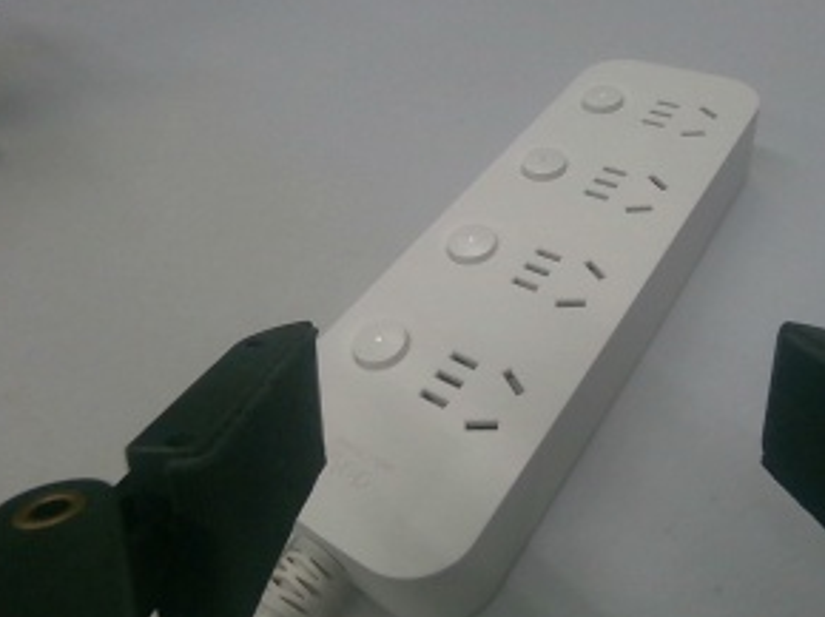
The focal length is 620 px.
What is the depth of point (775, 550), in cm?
14.6
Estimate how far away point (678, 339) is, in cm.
18.9
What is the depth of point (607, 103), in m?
0.22
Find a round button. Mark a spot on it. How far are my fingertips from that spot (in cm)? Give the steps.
Where the fingertips would meet: at (523, 354), depth ≈ 11.2 cm
Round button: at (379, 342), depth ≈ 16.0 cm
Ahead = object depth - fingertip depth = 16.0 - 11.2 = 4.8 cm
Right of the fingertips ≈ -3.3 cm
Down from the fingertips ≈ 0.0 cm
Distance = √(ahead² + right² + down²) = √(4.8² + (-3.3)² + 0.0²) = 5.8 cm
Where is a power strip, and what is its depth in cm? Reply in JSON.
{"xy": [482, 353], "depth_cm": 15.4}
